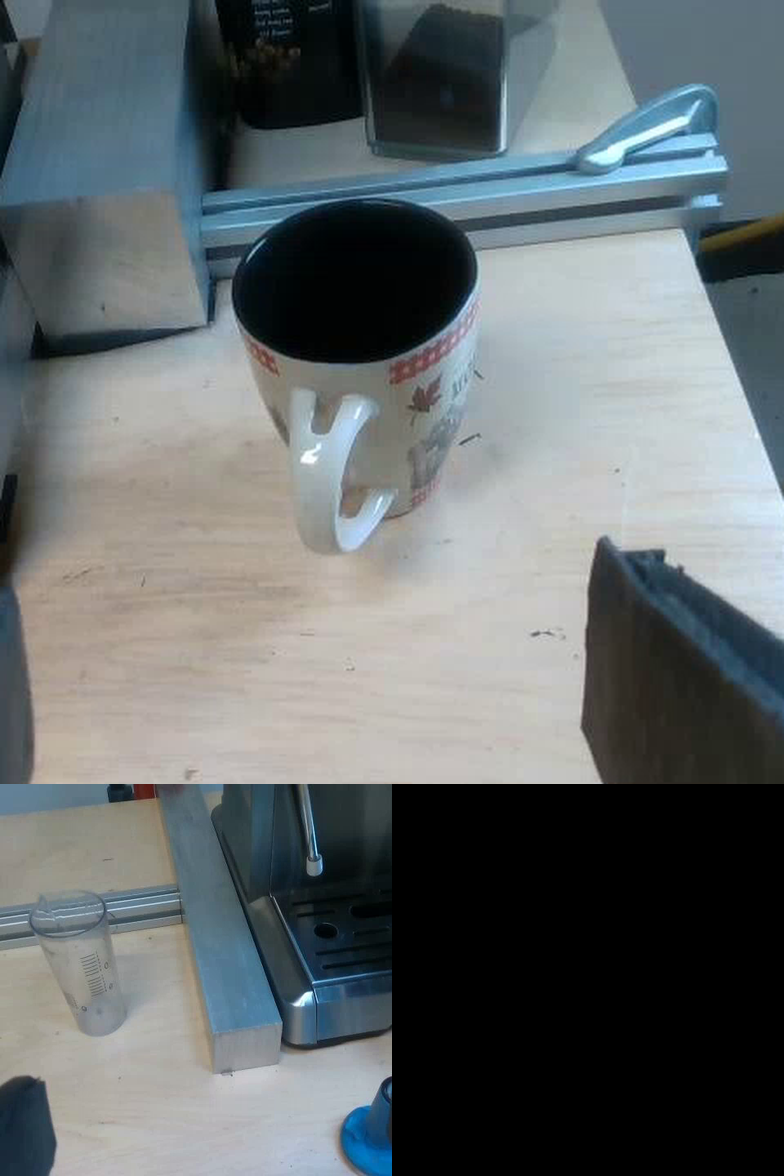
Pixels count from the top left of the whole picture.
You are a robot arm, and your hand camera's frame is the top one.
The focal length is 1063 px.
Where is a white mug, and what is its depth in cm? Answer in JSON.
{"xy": [360, 367], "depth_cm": 33.3}
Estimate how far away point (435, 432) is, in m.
0.37
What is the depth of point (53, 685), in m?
0.39
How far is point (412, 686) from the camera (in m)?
0.36
